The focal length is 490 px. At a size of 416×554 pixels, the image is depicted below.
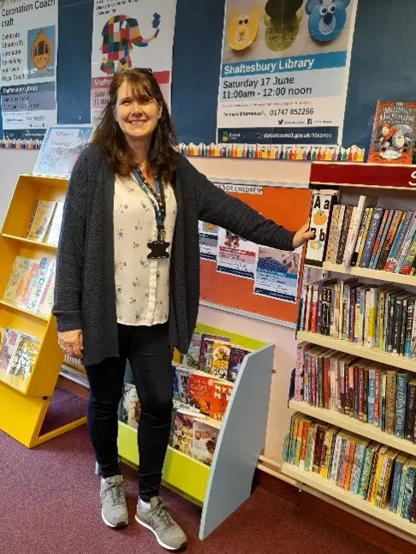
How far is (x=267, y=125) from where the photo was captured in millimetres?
1869

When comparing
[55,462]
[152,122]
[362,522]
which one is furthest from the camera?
[55,462]

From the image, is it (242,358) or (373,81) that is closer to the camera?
(373,81)

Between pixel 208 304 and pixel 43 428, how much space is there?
42.2 inches

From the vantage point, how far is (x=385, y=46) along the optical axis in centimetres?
158

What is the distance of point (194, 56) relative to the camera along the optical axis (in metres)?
2.03

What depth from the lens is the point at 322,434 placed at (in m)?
1.76

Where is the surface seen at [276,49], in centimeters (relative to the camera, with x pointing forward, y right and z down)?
(180, 25, -84)

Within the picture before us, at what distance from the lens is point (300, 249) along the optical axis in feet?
6.16

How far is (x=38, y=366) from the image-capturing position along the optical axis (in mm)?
2226

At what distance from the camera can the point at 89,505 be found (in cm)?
191

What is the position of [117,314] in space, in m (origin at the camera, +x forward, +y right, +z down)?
(1.59, -0.29, 0.12)

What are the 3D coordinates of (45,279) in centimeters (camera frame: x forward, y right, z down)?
(239, -79, 1)

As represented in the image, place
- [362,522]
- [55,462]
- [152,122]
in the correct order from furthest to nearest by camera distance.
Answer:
[55,462] > [362,522] > [152,122]

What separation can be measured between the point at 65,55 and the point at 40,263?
1.09 meters

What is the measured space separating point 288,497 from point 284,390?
450 mm

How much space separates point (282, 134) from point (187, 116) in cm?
48

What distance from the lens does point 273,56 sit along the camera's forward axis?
71.5 inches

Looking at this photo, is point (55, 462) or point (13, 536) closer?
point (13, 536)

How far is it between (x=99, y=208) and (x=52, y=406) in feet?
5.21

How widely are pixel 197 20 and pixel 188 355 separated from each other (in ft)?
4.58

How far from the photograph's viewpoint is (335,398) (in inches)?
66.6

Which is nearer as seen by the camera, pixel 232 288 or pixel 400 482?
pixel 400 482
